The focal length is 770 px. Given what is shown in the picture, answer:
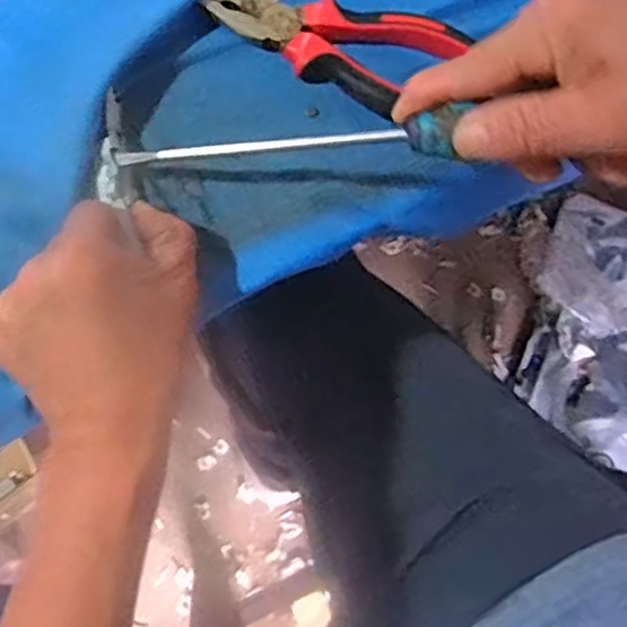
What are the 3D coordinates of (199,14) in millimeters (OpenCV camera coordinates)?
(-61, -160, 386)

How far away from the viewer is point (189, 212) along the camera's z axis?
1.256 ft

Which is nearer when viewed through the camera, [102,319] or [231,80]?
[102,319]

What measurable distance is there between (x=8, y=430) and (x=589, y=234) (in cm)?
85.5

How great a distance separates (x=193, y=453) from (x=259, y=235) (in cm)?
64.7

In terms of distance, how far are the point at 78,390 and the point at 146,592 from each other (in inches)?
28.02

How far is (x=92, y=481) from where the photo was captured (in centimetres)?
31.7

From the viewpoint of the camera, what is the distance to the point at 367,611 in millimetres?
506

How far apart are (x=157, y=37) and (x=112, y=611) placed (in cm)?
26.3

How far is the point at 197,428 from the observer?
0.99 meters

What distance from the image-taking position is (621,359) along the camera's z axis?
104.8 centimetres

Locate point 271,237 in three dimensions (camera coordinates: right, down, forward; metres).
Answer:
(-0.023, -0.040, 0.392)

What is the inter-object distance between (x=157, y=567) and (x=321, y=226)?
69.9cm

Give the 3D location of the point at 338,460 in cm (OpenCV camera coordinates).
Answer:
(1.2, 9.2, 54.4)

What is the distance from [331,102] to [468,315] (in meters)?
0.70

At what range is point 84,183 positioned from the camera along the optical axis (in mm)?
362

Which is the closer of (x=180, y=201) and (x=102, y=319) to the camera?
(x=102, y=319)

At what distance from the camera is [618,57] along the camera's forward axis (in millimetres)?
271

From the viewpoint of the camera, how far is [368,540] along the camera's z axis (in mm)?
524

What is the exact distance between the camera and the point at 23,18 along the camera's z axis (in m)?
0.39
